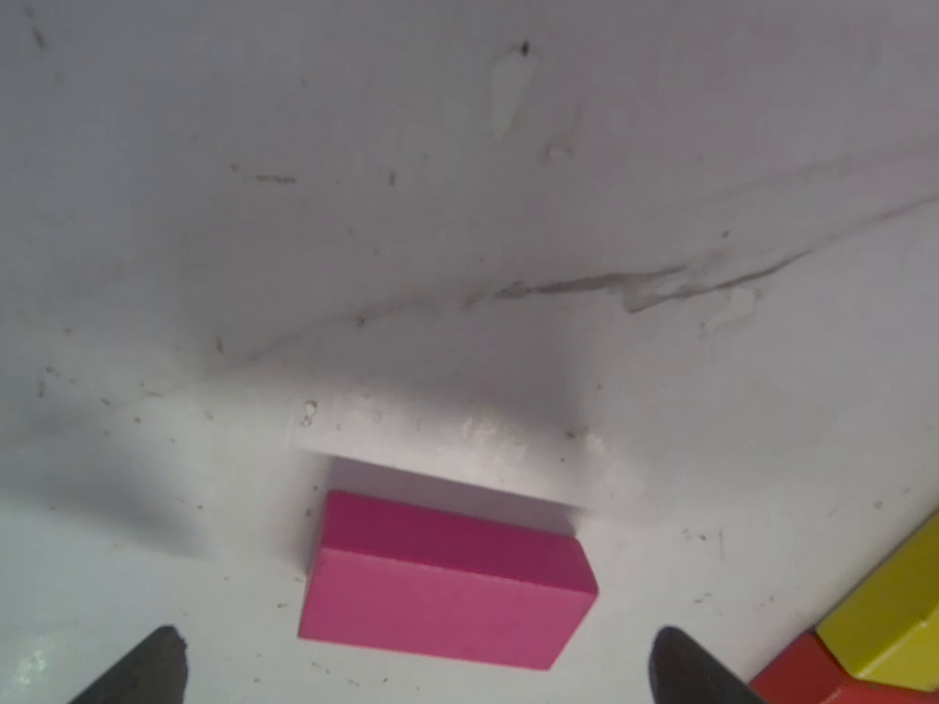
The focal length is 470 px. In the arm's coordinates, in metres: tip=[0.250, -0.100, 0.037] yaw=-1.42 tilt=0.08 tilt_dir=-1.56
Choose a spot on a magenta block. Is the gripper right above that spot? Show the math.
Magenta block: at (440, 592)
Going straight down, the gripper lands at: (422, 625)
Error right in the image ~ 0.004 m
Error up in the image ~ 0.009 m
Image right, in the arm's axes = (cos(yaw), sin(yaw)) = (cos(-1.42), sin(-1.42)) = (0.150, -0.989)
Image up, in the arm's axes = (-sin(yaw), cos(yaw)) = (0.989, 0.150)
Move = error right * image right + error up * image up = 0.004 * (0.150, -0.989) + 0.009 * (0.989, 0.150) = (0.010, -0.003) m
New position = tip + move = (0.250, -0.100) + (0.010, -0.003) = (0.260, -0.103) m
Distance to move = sqrt(0.010**2 + (-0.003)**2) = 0.010 m
Lined up (within 0.02 m)? 0.010 < 0.02, so yes
